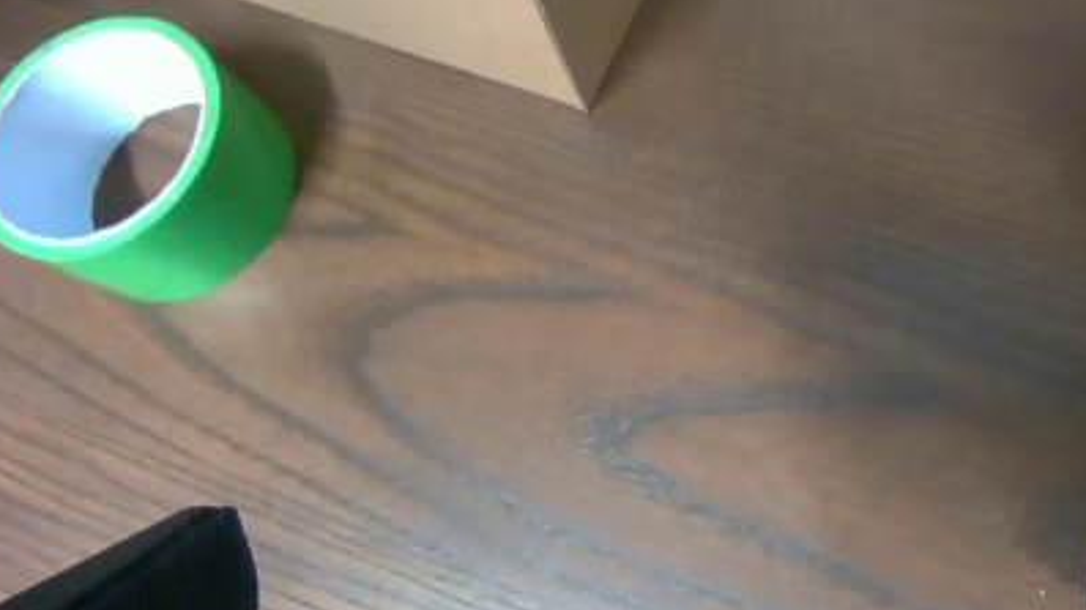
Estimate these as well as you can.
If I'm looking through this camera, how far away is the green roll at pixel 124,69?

Roughly 31.6 cm from the viewpoint.

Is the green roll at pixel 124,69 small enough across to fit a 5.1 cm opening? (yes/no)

No.

